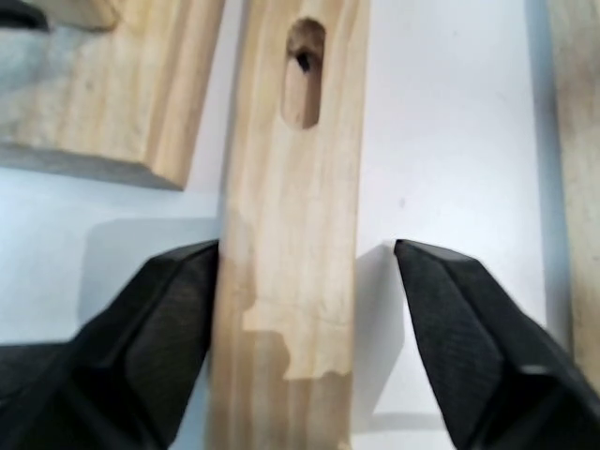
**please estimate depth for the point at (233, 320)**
8 cm

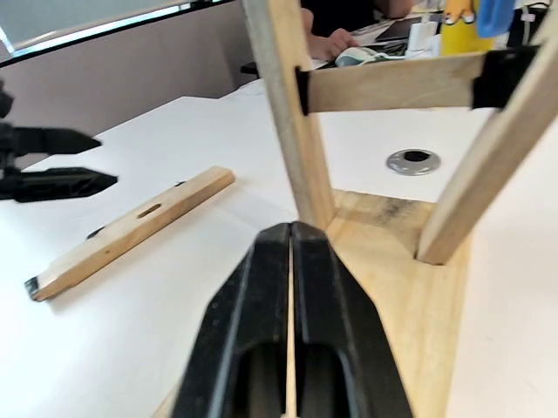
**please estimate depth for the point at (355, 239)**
21 cm

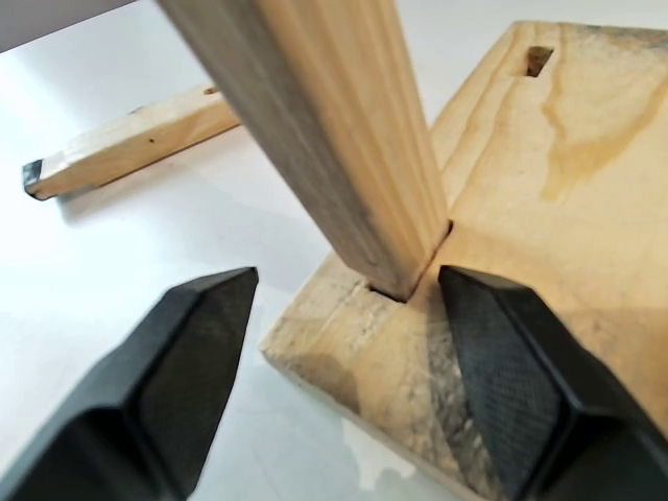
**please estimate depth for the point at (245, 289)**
9 cm

